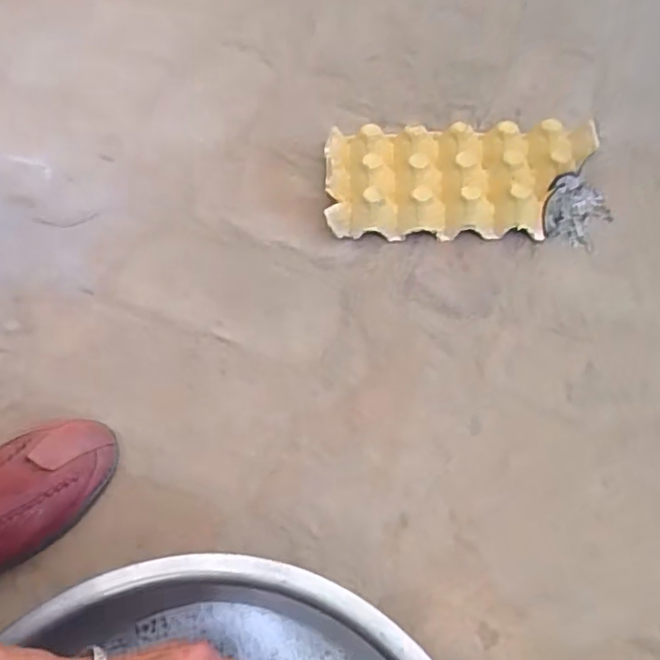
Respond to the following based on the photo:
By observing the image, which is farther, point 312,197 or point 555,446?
point 312,197

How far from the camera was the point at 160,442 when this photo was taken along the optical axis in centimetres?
55.8

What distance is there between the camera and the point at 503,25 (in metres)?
0.843

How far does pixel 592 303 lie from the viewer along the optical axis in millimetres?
622

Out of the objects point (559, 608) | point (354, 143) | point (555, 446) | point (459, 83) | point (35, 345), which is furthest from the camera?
point (459, 83)

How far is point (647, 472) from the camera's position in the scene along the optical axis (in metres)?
0.521

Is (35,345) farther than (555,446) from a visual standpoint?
Yes

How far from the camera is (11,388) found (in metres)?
0.598

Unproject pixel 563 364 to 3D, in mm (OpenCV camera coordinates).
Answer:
(212, 31, 588)

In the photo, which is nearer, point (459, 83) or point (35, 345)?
point (35, 345)

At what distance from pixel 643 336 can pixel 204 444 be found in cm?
41.0

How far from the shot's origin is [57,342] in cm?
62.6

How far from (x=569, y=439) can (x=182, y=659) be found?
355 millimetres

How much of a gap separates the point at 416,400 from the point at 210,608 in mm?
245

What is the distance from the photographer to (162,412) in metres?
0.575

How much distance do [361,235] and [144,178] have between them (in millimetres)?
265

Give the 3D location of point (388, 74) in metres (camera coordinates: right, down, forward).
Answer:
(0.074, -0.323, 0.816)

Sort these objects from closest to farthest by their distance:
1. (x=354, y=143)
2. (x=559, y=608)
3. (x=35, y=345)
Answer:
1. (x=559, y=608)
2. (x=35, y=345)
3. (x=354, y=143)

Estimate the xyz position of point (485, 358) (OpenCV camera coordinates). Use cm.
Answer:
(14.3, 2.6, 59.5)

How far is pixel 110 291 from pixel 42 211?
14.0 centimetres

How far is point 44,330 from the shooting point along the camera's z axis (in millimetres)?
634

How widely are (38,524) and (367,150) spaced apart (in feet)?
1.541

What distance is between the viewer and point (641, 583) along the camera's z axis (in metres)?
0.469
